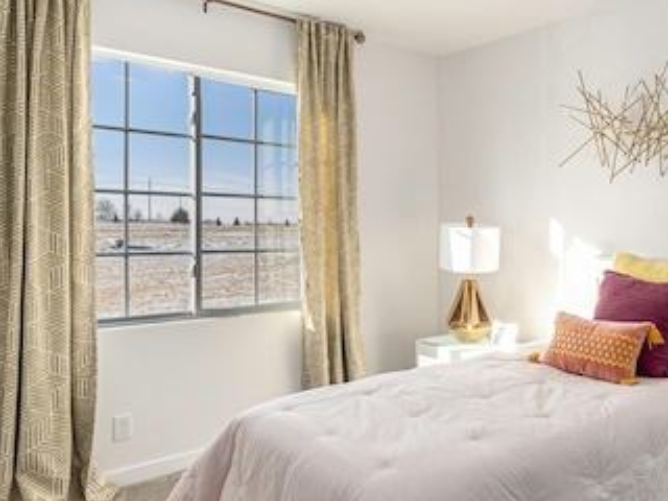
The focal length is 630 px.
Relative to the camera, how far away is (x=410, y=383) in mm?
2365

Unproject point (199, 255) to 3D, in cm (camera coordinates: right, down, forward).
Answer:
(-69, 2, 363)

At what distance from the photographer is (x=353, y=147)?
386 centimetres

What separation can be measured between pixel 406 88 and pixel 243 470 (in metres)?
2.91

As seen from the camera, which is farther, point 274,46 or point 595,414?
point 274,46

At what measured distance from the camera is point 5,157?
2.95 metres

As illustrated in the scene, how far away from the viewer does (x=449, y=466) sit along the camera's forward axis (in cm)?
161

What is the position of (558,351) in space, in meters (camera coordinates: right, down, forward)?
(0.94, 0.43, 2.53)

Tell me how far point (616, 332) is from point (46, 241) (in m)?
2.42

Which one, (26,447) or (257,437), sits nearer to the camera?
(257,437)

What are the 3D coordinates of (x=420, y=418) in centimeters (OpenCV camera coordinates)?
(28, 52, 197)

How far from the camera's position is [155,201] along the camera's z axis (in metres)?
3.52

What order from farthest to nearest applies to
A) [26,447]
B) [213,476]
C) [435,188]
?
1. [435,188]
2. [26,447]
3. [213,476]

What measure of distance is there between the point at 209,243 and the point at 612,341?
222cm

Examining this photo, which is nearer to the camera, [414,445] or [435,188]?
[414,445]

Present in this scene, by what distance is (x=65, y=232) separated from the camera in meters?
3.03

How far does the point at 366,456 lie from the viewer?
1.72 metres

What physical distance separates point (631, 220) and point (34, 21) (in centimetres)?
289

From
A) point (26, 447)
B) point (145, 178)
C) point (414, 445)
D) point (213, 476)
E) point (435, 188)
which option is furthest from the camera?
point (435, 188)

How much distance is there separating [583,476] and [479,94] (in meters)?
2.84

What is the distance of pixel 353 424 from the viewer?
195 cm

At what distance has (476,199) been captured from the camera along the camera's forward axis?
13.3ft

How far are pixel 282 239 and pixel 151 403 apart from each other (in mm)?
1130
